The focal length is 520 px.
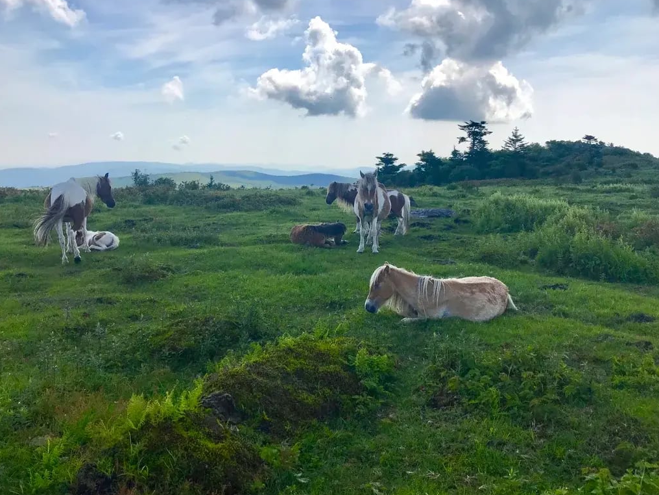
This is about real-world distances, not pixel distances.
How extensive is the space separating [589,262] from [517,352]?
7409mm

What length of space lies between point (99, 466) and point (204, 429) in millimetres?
940

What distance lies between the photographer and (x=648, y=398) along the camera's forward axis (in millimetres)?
6334

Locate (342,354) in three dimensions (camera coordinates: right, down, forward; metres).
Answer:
(0.18, 1.49, 7.29)

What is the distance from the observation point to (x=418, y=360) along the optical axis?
7.79m

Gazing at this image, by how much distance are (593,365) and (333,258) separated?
859cm

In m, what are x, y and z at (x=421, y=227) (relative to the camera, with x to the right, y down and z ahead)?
(3.48, -0.74, 19.65)

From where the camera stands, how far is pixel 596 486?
14.2 ft

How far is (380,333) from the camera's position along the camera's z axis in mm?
8773

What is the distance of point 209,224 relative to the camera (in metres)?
21.0

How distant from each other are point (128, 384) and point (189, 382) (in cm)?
76

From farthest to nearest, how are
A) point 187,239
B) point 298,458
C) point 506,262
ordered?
point 187,239
point 506,262
point 298,458

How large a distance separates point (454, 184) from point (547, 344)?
89.4 ft

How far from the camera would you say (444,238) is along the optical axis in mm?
17940

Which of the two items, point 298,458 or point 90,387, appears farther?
point 90,387

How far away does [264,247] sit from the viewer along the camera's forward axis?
52.8 feet

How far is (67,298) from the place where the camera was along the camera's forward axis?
11.2 metres

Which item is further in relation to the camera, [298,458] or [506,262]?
[506,262]

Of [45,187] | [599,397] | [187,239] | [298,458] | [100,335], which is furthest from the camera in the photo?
[45,187]

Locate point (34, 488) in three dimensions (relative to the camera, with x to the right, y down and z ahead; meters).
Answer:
(-2.40, 1.96, 4.24)

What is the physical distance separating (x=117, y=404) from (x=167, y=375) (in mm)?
1157

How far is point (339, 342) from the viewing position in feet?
25.1

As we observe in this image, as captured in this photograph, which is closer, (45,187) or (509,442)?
(509,442)
